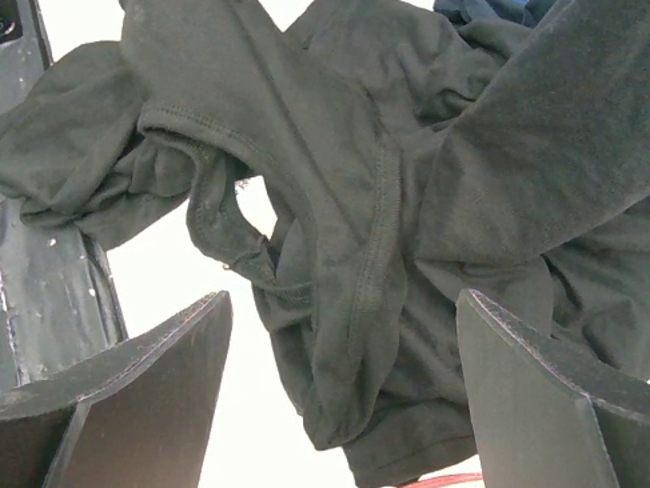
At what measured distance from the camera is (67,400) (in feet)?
0.245

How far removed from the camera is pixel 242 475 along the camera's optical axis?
0.317m

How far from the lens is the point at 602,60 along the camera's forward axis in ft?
0.493

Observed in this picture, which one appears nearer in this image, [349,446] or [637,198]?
[637,198]

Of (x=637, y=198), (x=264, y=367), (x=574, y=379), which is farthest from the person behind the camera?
(x=264, y=367)

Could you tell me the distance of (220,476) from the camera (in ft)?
1.046

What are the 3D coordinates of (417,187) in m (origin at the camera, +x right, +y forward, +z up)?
(0.050, 0.285, 0.031)

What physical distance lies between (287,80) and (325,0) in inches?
5.07

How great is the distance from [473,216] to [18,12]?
1.403ft

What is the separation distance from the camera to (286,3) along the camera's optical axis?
40.6 cm

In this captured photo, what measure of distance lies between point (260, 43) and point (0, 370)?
276mm

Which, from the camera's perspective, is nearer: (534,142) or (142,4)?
(534,142)

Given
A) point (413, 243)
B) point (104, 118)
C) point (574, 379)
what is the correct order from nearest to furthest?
point (574, 379), point (413, 243), point (104, 118)

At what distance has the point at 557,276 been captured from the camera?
0.914 ft

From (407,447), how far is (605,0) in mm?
228

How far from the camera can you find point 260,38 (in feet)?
1.024

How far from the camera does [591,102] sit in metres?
0.164

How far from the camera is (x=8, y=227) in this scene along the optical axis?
38.8cm

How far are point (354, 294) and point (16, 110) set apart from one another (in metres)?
0.298

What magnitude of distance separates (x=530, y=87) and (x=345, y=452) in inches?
8.46

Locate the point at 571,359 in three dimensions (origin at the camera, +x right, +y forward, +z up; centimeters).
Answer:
(4.5, 9.3, -2.1)

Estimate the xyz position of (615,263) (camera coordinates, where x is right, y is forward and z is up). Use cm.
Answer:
(15.7, 27.5, -1.0)
